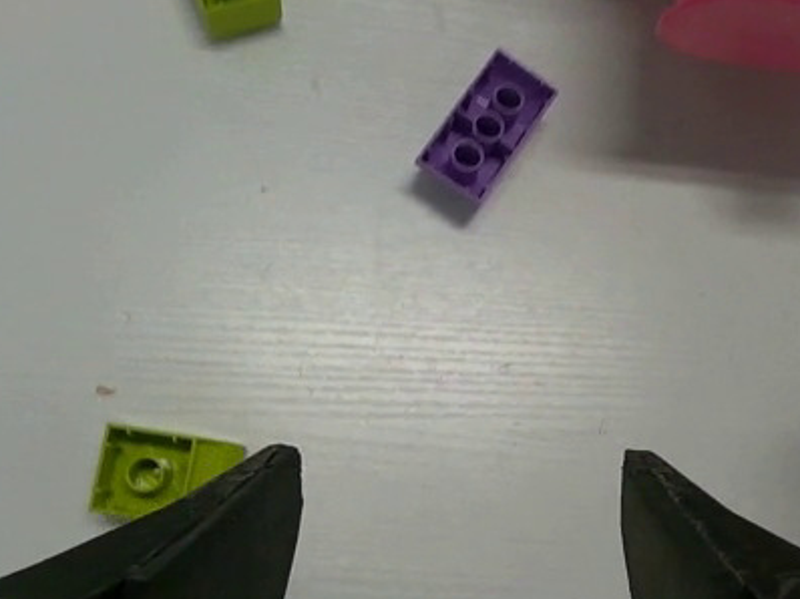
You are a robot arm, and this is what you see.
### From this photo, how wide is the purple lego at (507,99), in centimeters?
Maybe 3.1 cm.

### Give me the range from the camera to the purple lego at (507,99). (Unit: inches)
Depth: 13.2 in.

